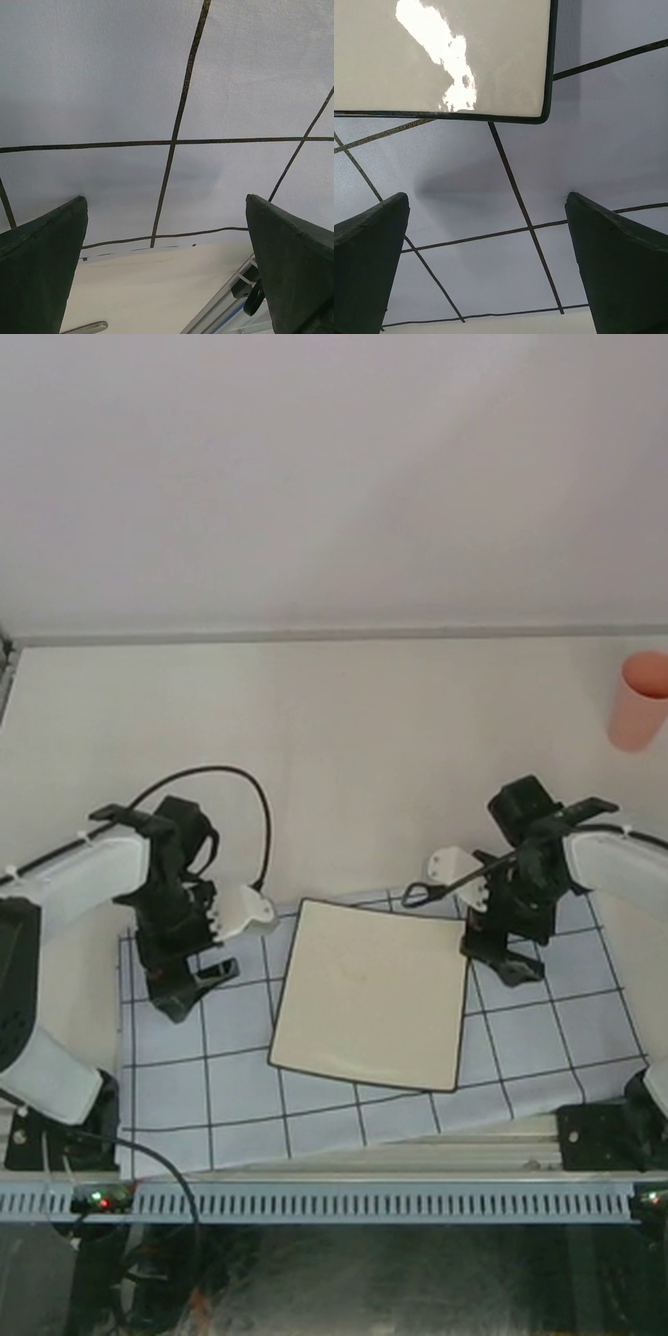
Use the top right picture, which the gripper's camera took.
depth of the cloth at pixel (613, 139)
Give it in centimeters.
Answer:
~13.5 centimeters.
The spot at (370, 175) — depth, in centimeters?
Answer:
~15.8 centimeters.
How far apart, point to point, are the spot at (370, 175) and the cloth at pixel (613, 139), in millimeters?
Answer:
~136 millimeters.
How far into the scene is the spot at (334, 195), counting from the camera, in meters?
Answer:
~0.169 meters.
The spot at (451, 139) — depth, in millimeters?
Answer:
~142 millimeters.
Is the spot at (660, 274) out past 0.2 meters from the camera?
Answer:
No.
